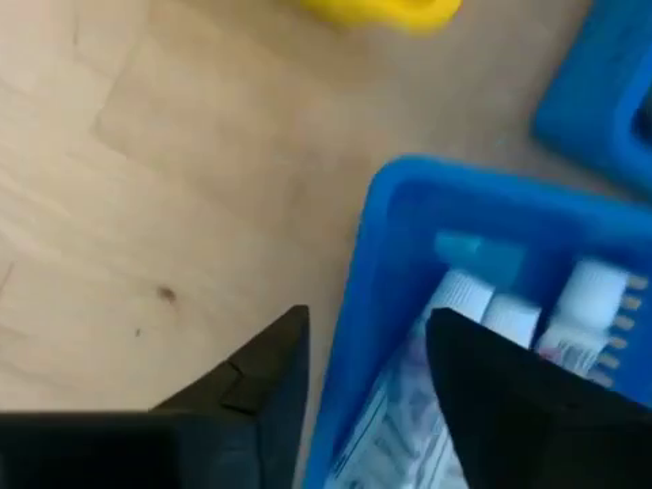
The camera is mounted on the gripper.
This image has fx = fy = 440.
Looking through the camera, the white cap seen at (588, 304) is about 0.142m away.
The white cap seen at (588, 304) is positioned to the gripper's right.
